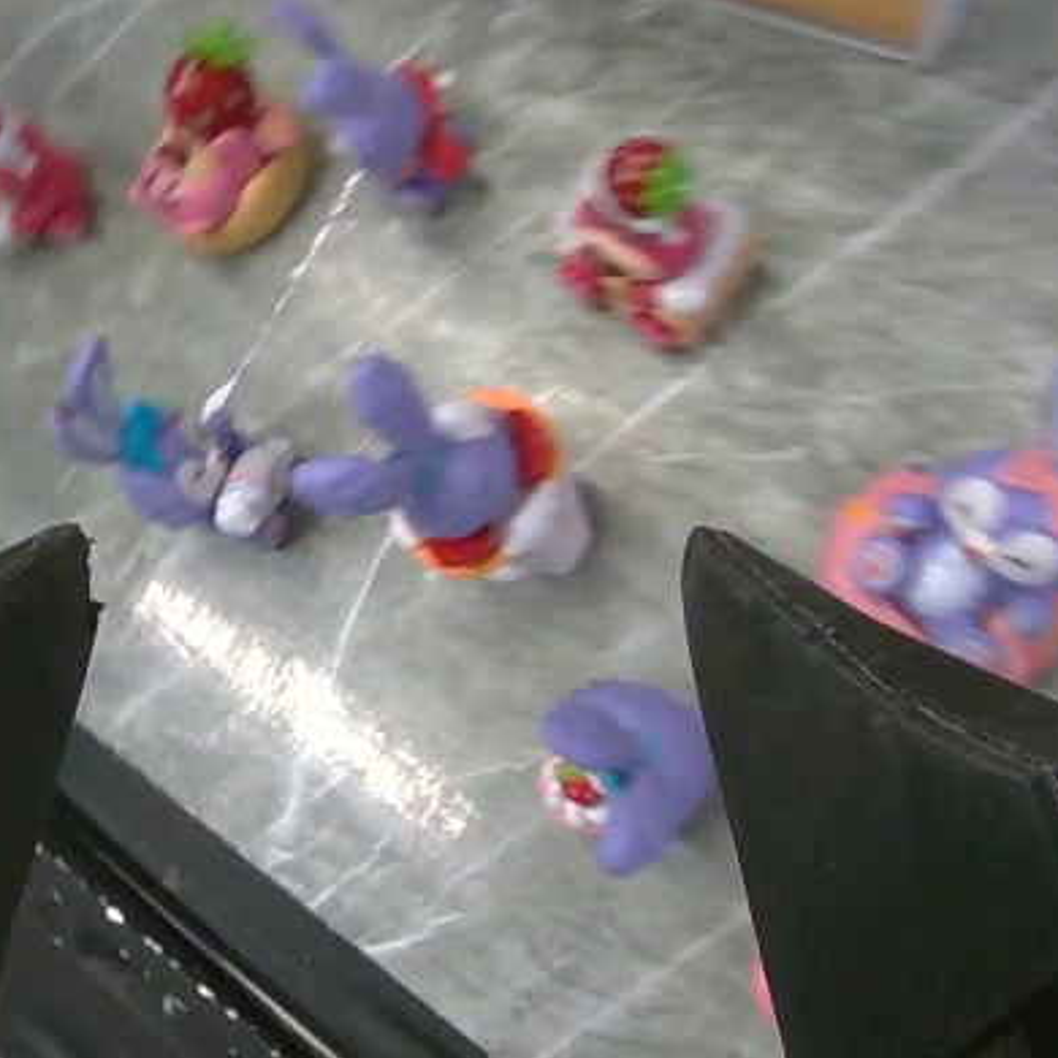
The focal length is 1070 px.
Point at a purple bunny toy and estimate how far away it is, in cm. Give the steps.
Location: (476, 489)
Edge pixels: (415, 557), (500, 391)
Size in the image = √((500 - 415)² + (557 - 391)²) = 186 px
Actual size ≈ 5.0 cm
Depth = focal length · actual size / size in the image = 1070 · 5.0 / 186 = 28.8 cm
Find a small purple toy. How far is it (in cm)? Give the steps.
Location: (628, 779)
Edge pixels: (566, 697), (683, 828)
Size in the image = √((683 - 566)² + (828 - 697)²) = 176 px
Actual size ≈ 4.2 cm
Depth = focal length · actual size / size in the image = 1070 · 4.2 / 176 = 25.5 cm
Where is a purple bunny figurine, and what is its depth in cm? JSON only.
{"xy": [188, 470], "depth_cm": 31.7}
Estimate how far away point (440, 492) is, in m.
0.261
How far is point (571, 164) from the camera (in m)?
0.355
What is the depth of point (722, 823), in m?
0.294
